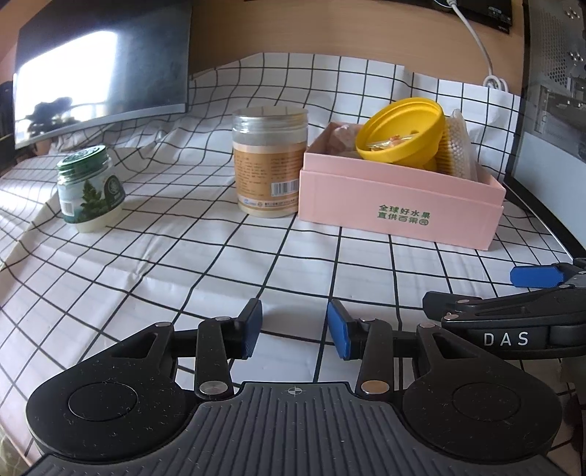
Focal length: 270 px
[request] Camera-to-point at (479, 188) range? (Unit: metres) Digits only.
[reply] 0.20
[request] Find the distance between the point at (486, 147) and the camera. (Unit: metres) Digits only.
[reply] 0.38
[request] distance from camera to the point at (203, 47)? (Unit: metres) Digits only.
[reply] 0.41
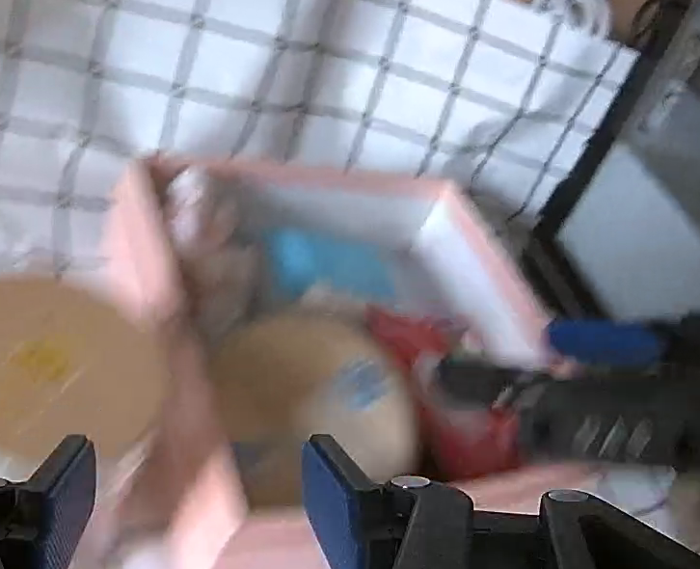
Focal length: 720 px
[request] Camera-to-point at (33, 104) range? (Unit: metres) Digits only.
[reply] 0.33
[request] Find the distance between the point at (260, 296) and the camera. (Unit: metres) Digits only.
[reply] 0.37
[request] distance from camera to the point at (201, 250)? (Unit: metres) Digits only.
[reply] 0.33
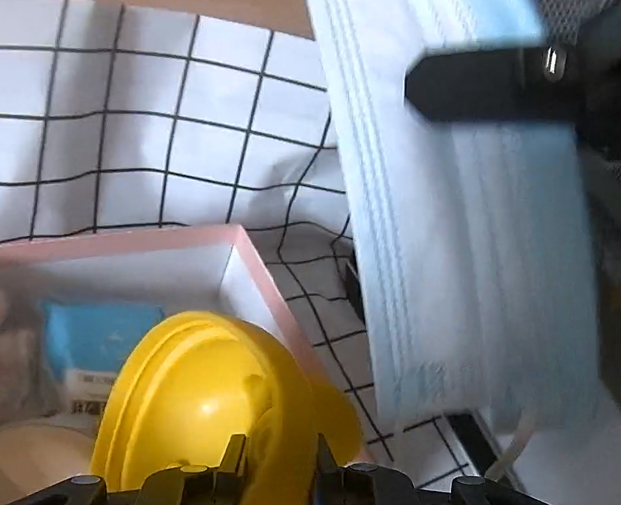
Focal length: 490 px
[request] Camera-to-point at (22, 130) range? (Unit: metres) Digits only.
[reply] 0.24
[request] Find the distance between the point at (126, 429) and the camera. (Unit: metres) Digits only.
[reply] 0.17
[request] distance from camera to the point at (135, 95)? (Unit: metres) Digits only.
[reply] 0.28
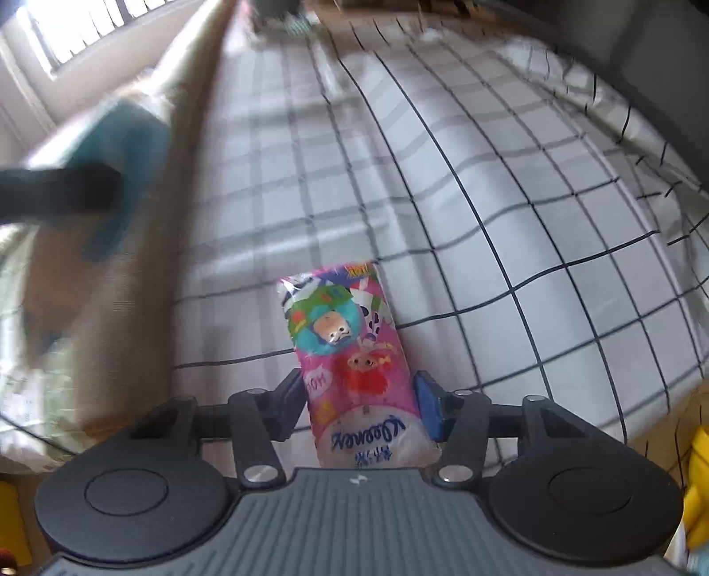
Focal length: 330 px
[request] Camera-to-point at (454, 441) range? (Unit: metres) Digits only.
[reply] 0.07
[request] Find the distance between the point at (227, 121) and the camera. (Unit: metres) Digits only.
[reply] 0.31
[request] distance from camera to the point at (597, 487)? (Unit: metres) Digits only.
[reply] 0.04
